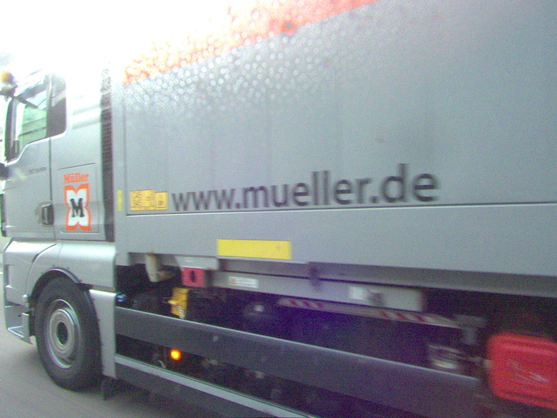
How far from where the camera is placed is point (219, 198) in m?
2.04

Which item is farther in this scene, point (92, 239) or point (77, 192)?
point (77, 192)

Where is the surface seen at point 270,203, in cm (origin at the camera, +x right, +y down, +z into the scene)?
(-4, -3, 184)

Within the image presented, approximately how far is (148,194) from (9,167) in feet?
7.61

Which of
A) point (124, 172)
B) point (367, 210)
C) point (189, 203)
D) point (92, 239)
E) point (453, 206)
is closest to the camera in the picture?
point (453, 206)

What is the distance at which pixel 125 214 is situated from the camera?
7.92 feet

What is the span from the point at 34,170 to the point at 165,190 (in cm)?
186

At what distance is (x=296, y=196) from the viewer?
1.83 m

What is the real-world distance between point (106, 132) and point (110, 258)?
3.07ft

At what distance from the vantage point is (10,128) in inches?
139

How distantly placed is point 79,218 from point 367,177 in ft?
7.95

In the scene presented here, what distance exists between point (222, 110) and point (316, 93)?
2.27ft

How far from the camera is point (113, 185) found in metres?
2.48

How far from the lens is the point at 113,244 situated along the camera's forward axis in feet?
8.13

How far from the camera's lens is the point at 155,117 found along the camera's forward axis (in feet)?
7.43

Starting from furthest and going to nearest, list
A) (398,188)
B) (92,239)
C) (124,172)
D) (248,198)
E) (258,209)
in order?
(92,239)
(124,172)
(248,198)
(258,209)
(398,188)

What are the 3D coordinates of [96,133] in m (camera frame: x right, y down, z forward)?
(-1.45, -0.58, 2.70)

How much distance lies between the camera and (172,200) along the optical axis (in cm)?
221

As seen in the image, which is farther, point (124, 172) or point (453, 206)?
point (124, 172)

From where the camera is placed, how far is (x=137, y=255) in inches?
92.2

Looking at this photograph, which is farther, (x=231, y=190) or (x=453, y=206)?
(x=231, y=190)

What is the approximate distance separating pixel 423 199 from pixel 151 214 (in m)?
1.69

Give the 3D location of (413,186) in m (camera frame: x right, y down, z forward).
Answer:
(0.52, -0.08, 1.34)
